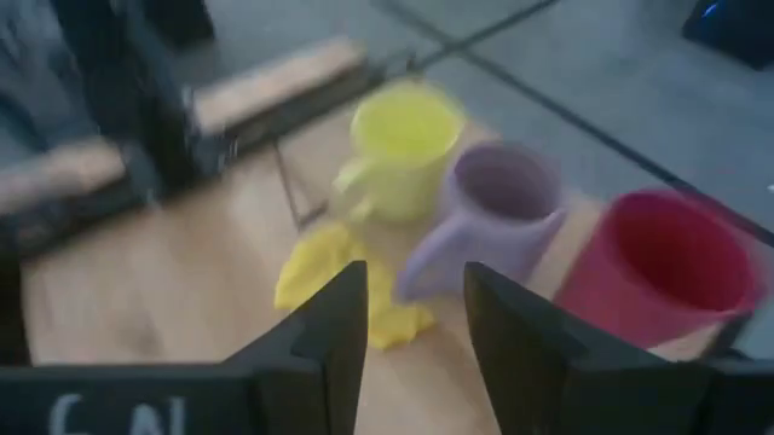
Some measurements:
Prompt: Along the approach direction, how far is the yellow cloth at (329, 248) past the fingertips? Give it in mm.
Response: 347

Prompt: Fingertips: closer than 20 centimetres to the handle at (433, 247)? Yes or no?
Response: Yes.

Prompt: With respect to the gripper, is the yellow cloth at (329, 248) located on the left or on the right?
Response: left

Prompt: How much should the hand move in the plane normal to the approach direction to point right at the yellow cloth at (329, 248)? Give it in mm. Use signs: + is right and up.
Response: [-84, -149]

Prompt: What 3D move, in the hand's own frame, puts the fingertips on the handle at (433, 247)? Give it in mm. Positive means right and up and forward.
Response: [17, -48, 131]

